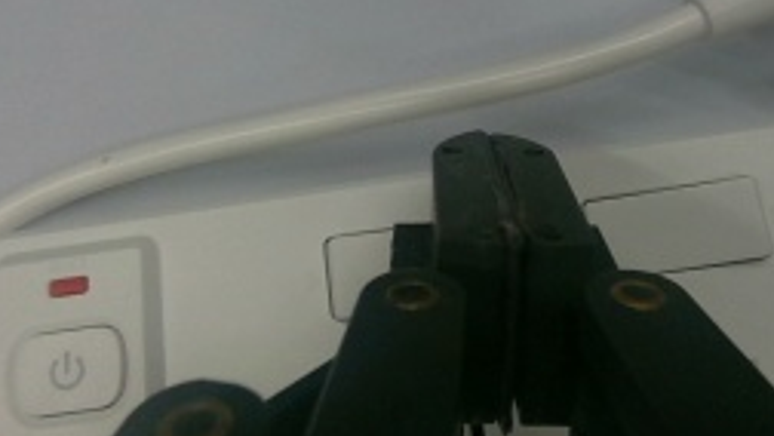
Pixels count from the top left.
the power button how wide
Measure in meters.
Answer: 0.013
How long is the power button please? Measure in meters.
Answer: 0.019
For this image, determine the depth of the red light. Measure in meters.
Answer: 0.111
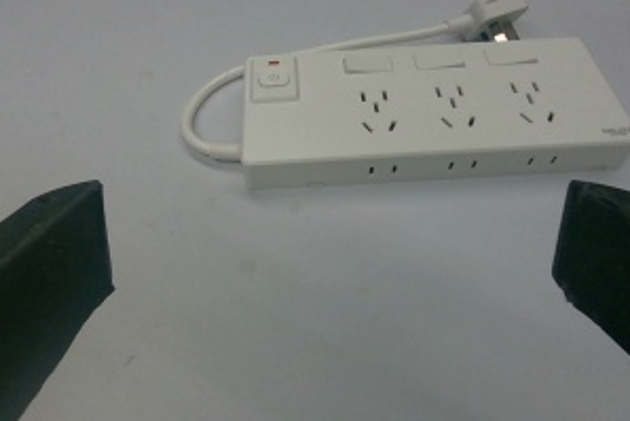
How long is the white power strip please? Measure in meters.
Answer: 0.209
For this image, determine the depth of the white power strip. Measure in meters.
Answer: 0.258
